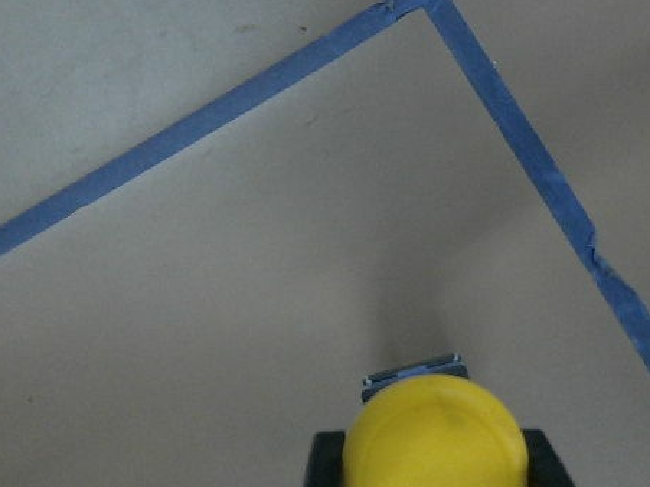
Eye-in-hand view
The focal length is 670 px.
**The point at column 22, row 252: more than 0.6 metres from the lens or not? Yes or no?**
No

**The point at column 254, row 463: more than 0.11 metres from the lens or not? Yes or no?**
Yes

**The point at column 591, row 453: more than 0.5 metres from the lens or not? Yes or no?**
No

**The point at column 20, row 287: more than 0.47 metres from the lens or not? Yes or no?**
No

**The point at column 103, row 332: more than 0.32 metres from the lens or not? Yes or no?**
No

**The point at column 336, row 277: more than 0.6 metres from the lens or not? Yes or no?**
No

